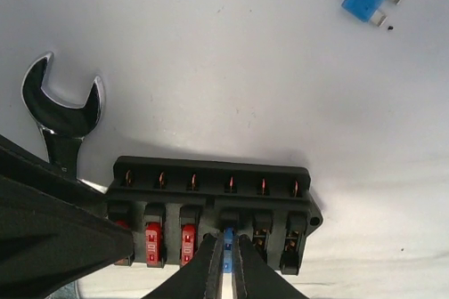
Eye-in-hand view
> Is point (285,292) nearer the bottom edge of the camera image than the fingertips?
Yep.
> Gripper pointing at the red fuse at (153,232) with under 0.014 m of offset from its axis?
nope
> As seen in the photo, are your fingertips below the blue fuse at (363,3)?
Yep.
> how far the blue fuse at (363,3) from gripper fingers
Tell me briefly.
Measured at the fingertips, my distance to the blue fuse at (363,3) is 0.111 m.
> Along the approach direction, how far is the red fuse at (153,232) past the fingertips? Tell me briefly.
To be level with the red fuse at (153,232), the gripper must still advance 0.005 m.
